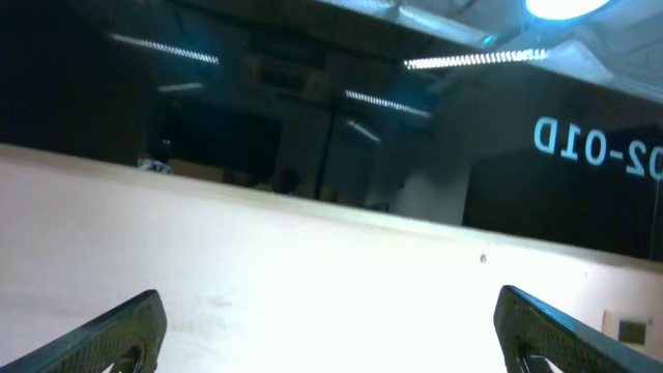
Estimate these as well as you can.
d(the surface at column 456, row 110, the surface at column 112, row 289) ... 30in
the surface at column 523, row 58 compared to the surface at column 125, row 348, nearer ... the surface at column 125, row 348
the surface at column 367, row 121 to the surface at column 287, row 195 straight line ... 9in
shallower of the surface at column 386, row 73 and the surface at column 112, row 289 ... the surface at column 112, row 289
